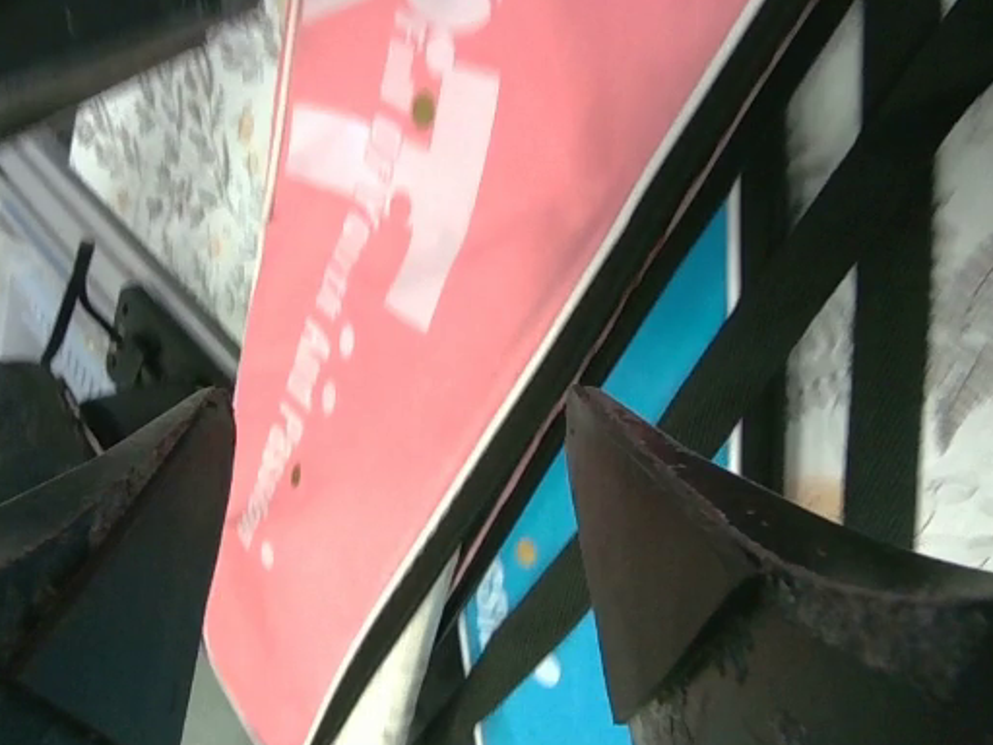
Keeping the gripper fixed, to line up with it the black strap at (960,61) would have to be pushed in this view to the left.
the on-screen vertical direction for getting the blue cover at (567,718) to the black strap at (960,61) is up
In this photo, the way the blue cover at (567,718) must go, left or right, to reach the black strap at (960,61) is right.
